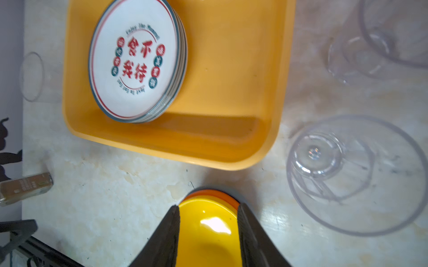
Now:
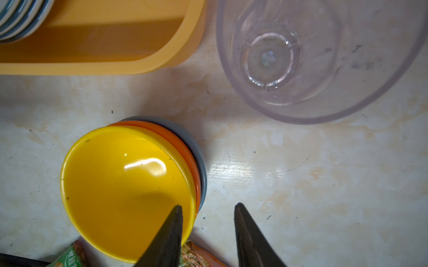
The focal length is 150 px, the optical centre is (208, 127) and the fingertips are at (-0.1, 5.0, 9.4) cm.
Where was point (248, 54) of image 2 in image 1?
[297, 147]
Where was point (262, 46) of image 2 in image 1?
[309, 142]
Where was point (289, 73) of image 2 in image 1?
[332, 167]
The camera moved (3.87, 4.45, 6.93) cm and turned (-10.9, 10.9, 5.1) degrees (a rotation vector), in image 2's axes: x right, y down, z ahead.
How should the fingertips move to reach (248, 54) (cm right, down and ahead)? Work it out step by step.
In image 1: (297, 147)
Lens distortion: small, but non-square pixels can throw off triangulation
Estimated depth ≈ 15.0 cm
Right of the camera ≈ 4.0 cm
Down from the camera ≈ -6.8 cm
Offset = (right, down, depth) − fingertips = (4.0, -6.8, 15.0) − (-0.1, 5.0, 9.4) = (4.1, -11.8, 5.6) cm
Between the fingers? no
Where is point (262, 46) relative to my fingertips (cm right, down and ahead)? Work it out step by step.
In image 1: (309, 142)
Lens distortion: small, but non-square pixels can throw off triangulation
Estimated depth ≈ 14.6 cm
Right of the camera ≈ 5.3 cm
Down from the camera ≈ -7.4 cm
Offset = (right, down, depth) − fingertips = (5.3, -7.4, 14.6) − (-0.1, 5.0, 9.4) = (5.4, -12.4, 5.2) cm
Between the fingers? no
